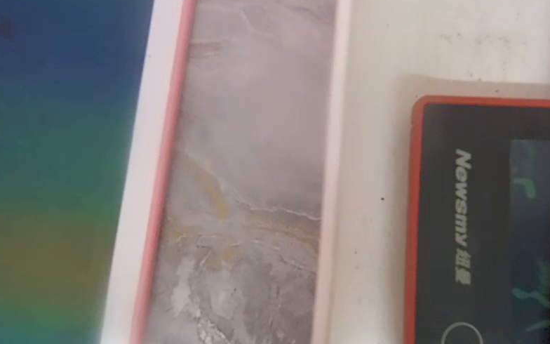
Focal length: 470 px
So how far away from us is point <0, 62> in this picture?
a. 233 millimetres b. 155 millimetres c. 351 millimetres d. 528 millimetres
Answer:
b
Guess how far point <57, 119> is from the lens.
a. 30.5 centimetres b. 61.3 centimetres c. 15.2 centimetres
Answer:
c
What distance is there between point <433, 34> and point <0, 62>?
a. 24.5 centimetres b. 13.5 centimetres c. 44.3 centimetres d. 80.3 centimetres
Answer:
b
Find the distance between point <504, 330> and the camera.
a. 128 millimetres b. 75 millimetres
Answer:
a
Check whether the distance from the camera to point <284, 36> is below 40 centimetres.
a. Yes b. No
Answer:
a
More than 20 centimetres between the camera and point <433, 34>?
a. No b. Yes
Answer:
a
